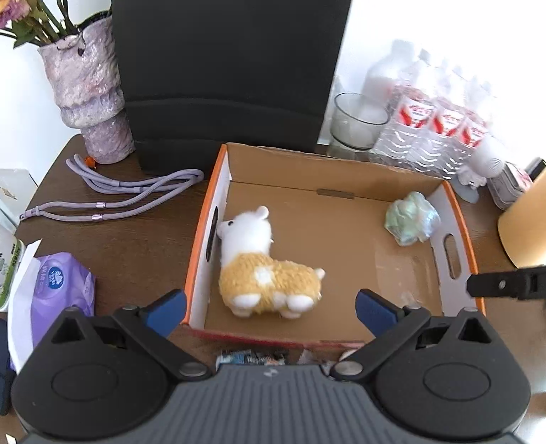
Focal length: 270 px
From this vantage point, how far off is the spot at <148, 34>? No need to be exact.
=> From where the picture was taken, the spot at <148, 34> is about 20 cm away.
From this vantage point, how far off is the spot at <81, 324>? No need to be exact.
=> From where the picture was taken, the spot at <81, 324> is about 7 cm away.
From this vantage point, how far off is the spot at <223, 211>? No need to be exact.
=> From where the picture was taken, the spot at <223, 211> is about 33 cm away.
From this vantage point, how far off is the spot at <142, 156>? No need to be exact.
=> From where the picture was taken, the spot at <142, 156> is about 34 cm away.
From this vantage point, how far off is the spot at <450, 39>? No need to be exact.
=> From where the picture was taken, the spot at <450, 39> is about 25 cm away.
